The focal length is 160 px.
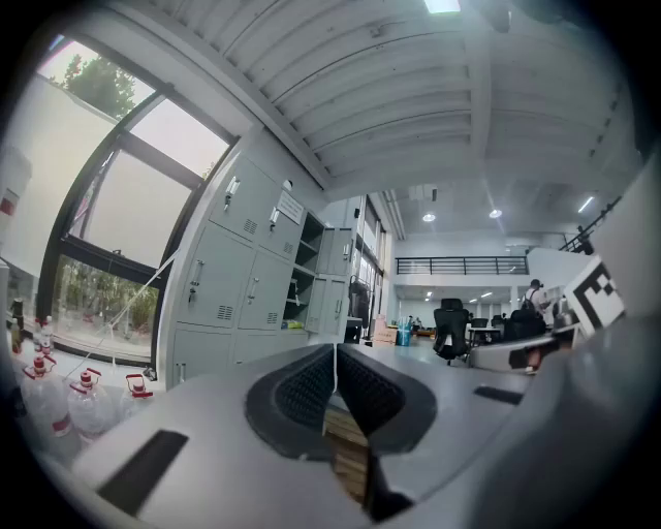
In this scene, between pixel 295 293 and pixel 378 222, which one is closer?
pixel 295 293

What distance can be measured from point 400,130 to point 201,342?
226.0cm

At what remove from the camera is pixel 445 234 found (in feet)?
17.816

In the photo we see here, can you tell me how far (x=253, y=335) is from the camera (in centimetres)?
74.9

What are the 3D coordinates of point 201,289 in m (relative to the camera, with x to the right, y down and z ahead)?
(-0.552, 0.103, 0.545)

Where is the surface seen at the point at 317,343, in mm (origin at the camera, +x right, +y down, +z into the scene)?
(-114, 612, 1143)

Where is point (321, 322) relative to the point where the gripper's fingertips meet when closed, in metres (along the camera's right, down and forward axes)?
(-0.085, 0.372, 1.003)

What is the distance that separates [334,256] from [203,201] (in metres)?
0.956

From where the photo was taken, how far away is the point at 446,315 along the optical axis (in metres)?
1.906

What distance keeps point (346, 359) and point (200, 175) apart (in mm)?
1776

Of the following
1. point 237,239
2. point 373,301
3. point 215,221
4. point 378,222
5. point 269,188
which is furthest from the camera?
point 378,222

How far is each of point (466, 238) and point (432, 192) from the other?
2594mm

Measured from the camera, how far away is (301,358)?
0.270 ft

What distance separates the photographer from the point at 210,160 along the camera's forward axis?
1.101 metres

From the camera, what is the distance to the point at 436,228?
5.346 m

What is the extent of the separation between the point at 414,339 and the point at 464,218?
4625 mm

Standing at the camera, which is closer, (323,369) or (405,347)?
(323,369)

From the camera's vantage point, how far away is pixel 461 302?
1848mm

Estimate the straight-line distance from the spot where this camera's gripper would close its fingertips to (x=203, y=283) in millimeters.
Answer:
711

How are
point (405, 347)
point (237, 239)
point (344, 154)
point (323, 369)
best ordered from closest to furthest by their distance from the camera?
point (323, 369) < point (237, 239) < point (344, 154) < point (405, 347)

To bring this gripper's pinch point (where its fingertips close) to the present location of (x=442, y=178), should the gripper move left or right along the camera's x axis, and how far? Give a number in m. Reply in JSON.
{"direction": "right", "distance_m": 1.156}

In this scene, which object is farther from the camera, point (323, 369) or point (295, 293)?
point (295, 293)

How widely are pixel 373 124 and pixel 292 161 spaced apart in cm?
96.8

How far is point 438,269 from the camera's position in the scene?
556.4 centimetres

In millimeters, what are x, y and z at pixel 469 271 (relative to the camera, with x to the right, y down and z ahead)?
(5330, 218, 4903)

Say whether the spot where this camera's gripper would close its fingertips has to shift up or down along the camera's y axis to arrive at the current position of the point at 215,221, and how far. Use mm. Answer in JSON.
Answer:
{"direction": "up", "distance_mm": 253}

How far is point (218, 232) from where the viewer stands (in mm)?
612
